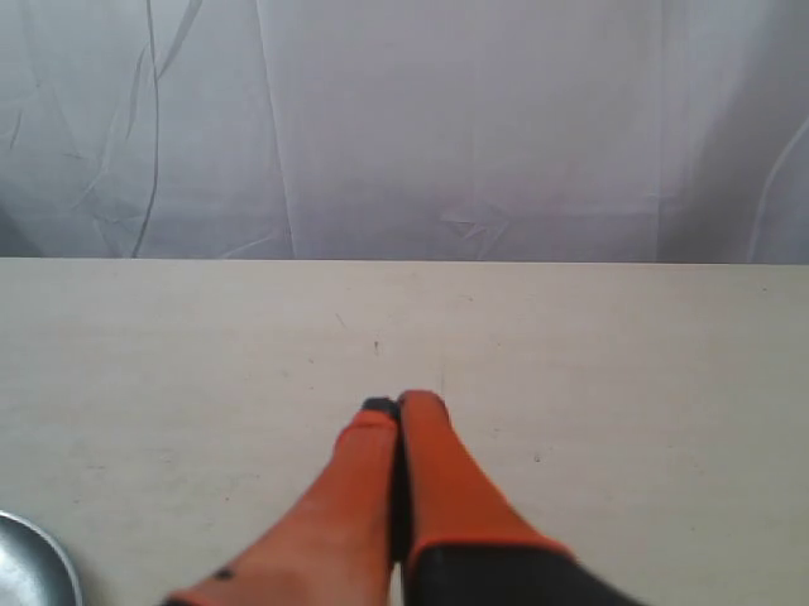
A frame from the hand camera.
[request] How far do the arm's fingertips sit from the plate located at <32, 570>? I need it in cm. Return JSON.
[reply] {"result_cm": 32.8}
